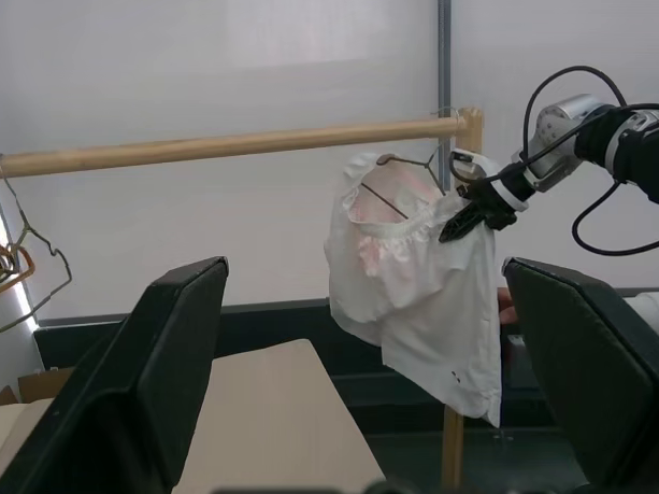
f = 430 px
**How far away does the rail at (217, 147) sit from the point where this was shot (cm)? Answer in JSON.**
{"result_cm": 62.2}

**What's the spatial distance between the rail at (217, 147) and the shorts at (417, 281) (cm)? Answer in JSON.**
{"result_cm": 34.7}

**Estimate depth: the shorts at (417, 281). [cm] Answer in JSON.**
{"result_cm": 60.6}

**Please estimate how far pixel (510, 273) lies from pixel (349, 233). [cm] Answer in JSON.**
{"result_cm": 54.5}

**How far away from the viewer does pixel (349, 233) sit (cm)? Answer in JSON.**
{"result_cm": 65.2}

